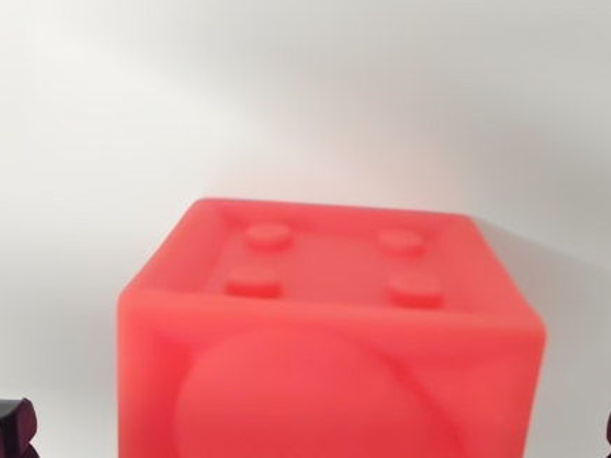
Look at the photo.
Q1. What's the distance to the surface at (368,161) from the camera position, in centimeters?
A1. 13.6 cm

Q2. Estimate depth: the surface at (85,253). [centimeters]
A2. 14.4 cm

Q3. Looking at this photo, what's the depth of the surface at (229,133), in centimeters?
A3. 13.6 cm

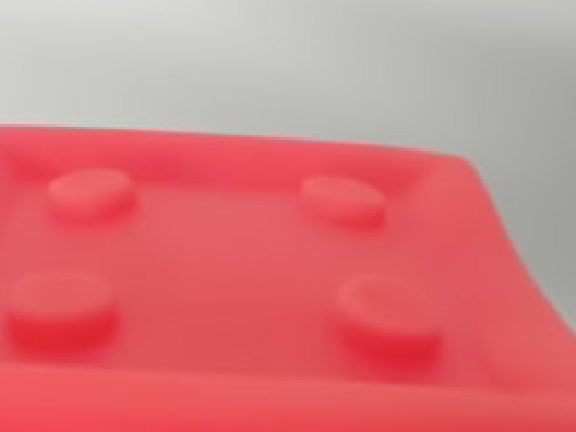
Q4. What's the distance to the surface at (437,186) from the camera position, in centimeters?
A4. 10.5 cm

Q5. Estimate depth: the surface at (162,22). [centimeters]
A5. 25.0 cm

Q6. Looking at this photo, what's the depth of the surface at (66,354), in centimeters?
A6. 7.2 cm

